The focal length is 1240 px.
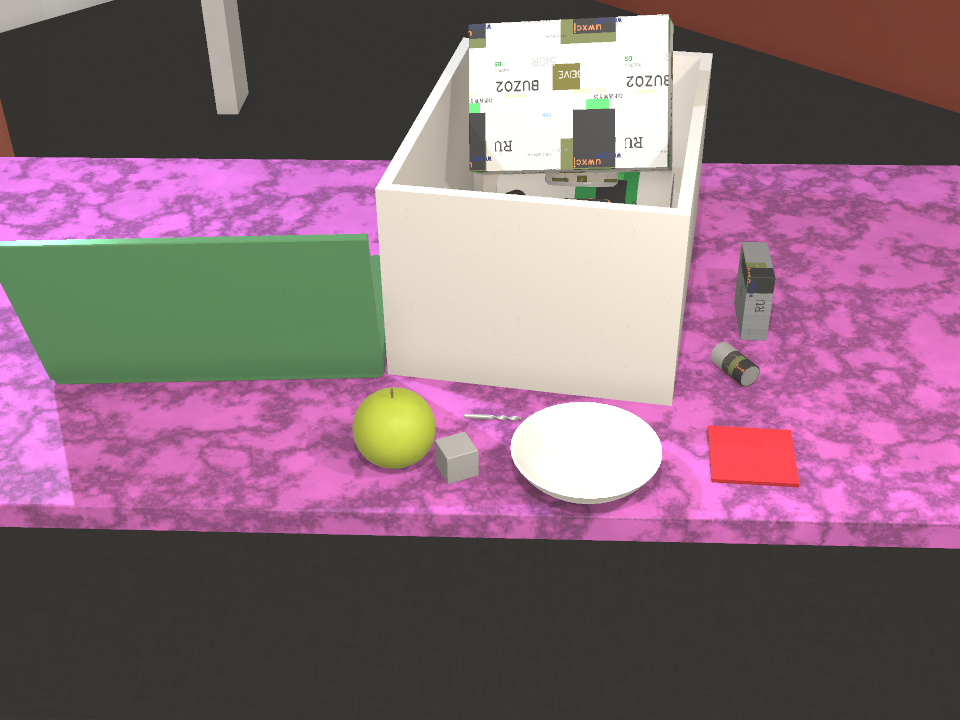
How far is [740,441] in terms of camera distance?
1216 millimetres

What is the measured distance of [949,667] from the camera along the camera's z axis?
2.015 metres

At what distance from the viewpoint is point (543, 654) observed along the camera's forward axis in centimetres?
204.8

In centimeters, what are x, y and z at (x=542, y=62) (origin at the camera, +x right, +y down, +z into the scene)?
(6.8, -32.5, 136.1)

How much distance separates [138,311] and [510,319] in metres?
0.366

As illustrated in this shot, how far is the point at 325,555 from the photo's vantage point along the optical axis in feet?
7.358

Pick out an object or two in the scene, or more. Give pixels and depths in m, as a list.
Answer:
- box (754, 291): 1.328 m
- bowl (586, 452): 1.206 m

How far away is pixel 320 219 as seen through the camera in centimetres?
160.0

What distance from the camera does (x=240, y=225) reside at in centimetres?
159.0

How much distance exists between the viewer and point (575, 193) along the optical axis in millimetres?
1506

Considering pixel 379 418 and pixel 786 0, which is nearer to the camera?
pixel 379 418

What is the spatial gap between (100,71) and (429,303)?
3.203m

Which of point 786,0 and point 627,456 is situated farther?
point 786,0

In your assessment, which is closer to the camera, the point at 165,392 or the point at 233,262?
the point at 233,262

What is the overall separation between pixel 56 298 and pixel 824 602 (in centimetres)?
145.0

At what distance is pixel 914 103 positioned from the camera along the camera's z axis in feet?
12.487

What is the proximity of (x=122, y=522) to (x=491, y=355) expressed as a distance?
0.398 m

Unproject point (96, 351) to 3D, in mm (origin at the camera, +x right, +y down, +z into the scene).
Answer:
(-391, -9, 1268)
